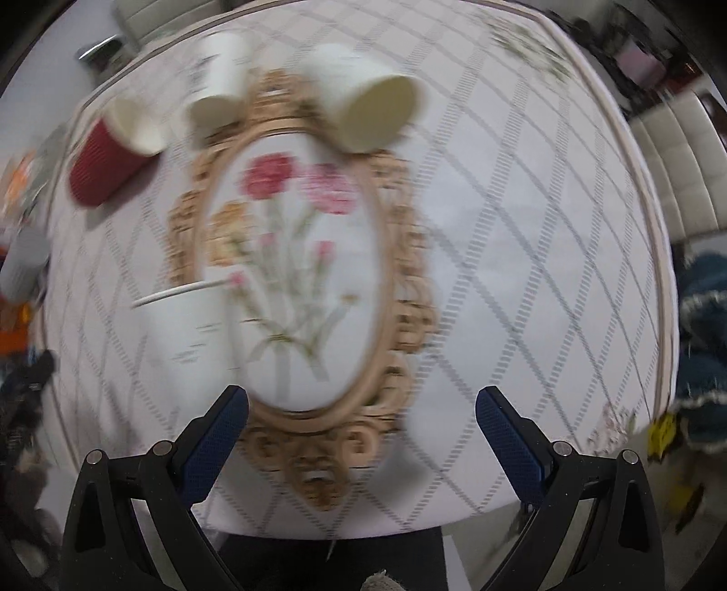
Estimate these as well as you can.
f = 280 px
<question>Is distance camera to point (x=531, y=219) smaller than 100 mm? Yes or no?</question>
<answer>no</answer>
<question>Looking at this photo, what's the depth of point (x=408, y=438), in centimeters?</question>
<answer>~19.3 cm</answer>
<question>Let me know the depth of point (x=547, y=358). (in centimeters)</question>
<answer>~19.2 cm</answer>
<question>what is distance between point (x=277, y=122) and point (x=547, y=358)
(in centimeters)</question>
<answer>~30.4 cm</answer>
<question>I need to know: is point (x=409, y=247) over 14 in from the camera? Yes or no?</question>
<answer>no</answer>
